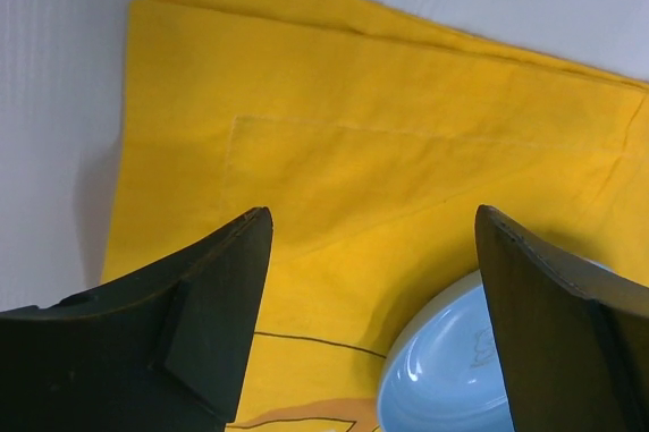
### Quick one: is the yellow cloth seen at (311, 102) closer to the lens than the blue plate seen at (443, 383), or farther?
Closer.

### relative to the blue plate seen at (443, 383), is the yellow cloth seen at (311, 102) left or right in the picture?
Left.

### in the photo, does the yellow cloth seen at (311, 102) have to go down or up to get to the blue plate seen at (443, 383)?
Down.

